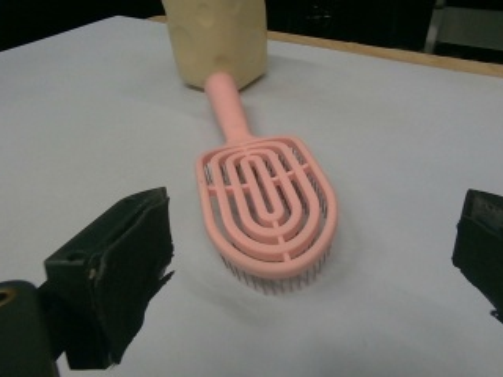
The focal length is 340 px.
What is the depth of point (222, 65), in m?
0.337
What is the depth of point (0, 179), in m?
0.269
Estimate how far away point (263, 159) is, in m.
0.227
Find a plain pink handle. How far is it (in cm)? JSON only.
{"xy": [220, 90], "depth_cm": 30.2}
